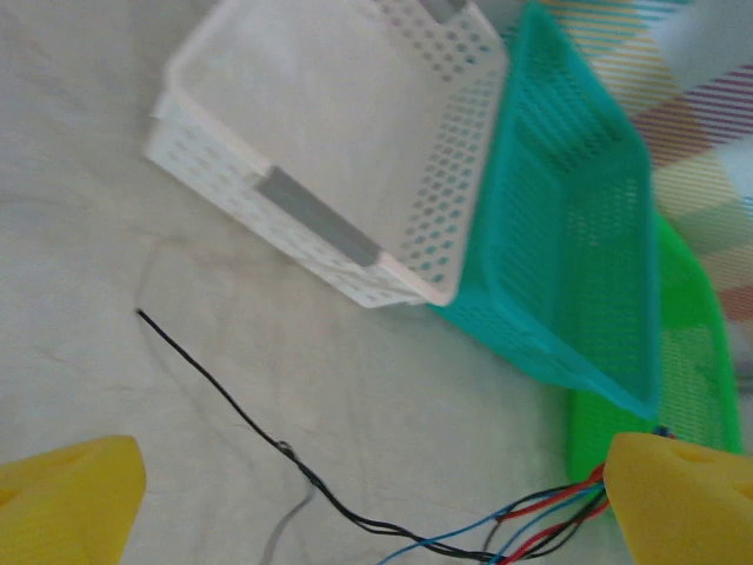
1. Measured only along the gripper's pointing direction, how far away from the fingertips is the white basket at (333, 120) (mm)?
335 mm
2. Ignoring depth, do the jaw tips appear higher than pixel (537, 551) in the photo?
yes
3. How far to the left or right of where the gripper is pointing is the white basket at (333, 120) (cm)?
left 3.0 cm
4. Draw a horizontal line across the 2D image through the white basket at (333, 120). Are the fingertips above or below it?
below
